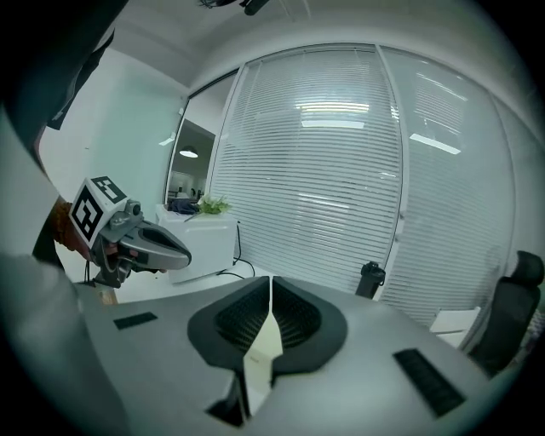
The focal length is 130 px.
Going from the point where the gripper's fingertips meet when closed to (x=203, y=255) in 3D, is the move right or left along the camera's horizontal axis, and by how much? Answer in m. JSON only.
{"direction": "left", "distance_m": 0.267}

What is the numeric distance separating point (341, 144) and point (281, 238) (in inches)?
21.51

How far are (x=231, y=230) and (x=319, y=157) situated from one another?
1.766ft

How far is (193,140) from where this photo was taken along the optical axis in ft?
5.067

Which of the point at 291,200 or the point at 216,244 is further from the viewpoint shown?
the point at 291,200

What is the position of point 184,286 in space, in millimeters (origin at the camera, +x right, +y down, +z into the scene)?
(-335, 268, 390)

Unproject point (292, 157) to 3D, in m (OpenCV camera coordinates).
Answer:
(0.099, -0.302, 0.624)

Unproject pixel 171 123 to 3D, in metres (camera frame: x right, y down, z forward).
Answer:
(-1.215, -1.098, 1.094)

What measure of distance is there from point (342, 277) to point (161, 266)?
2.148 feet

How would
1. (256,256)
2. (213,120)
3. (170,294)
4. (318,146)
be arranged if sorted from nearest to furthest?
(170,294) < (318,146) < (256,256) < (213,120)

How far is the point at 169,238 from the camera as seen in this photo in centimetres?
17.8

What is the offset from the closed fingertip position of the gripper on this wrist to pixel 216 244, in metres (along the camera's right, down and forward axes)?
(-0.228, 0.069, 0.395)

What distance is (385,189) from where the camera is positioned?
44.6 cm

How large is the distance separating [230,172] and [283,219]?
46.9 cm

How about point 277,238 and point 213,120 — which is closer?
point 277,238

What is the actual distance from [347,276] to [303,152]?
0.640 metres

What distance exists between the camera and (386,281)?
0.422 m

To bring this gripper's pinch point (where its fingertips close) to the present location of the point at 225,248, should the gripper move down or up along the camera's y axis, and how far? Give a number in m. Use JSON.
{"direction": "down", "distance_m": 0.093}

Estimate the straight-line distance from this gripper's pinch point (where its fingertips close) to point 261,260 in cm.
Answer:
62.7

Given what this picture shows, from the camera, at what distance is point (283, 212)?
64.6 cm

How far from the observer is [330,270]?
548 millimetres

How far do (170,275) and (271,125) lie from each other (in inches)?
34.78

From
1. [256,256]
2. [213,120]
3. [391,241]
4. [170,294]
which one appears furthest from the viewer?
[213,120]

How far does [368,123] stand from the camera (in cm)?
45.3

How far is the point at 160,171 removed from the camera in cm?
115.9

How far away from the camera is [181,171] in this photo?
1530 mm

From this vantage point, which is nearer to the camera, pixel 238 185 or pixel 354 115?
pixel 354 115
